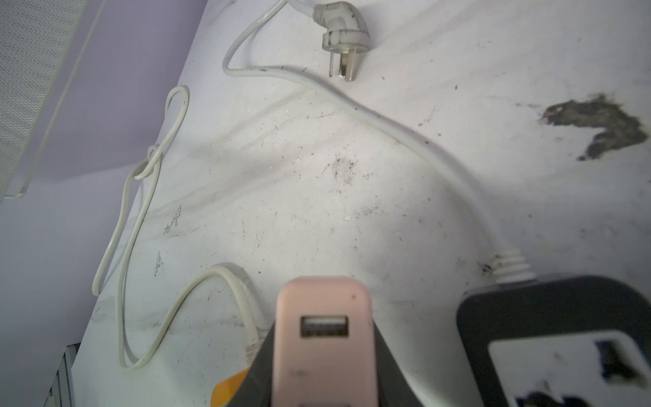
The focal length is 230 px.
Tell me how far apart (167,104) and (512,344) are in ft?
1.756

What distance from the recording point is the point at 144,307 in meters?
0.286

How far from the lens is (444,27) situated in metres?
0.147

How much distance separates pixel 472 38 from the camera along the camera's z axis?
0.135 m

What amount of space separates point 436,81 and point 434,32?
0.036m

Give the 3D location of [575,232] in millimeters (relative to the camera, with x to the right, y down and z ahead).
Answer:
(103, 14, 93)

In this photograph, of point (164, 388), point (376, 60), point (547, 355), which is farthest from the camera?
point (164, 388)

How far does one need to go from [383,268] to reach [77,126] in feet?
1.702

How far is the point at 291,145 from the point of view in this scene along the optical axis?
0.202 metres

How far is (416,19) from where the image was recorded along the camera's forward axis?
15.9 cm

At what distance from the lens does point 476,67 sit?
0.426 ft

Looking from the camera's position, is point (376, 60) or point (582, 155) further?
point (376, 60)

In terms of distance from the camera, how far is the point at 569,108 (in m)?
0.103

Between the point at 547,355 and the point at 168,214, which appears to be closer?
the point at 547,355

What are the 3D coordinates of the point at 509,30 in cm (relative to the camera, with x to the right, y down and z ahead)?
(10.3, -8.5, 12.5)

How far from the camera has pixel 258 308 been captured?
0.179m

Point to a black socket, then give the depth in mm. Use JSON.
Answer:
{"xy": [528, 309], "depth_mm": 73}

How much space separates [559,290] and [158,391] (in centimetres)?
32.2
